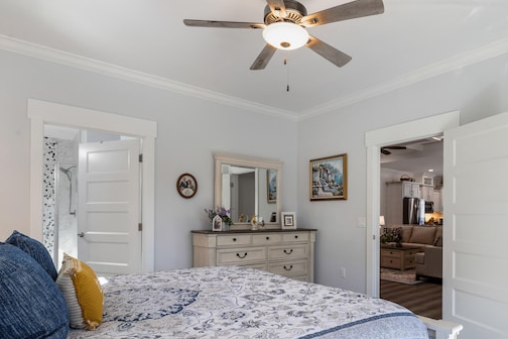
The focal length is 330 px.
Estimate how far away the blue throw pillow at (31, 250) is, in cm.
146.6
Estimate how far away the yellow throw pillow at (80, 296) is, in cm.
127.4
